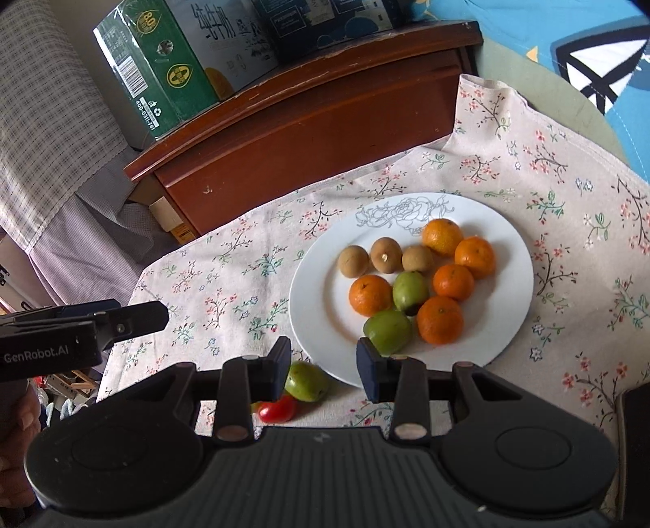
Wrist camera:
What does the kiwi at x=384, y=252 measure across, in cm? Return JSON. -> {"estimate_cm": 2.6}
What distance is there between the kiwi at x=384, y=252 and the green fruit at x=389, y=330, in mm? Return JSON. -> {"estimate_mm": 74}
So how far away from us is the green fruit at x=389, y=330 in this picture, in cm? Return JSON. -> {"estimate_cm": 18.9}
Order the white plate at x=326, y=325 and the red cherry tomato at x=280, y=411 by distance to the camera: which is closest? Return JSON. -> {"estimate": "red cherry tomato"}
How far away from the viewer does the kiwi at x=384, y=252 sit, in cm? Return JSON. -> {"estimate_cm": 23.9}
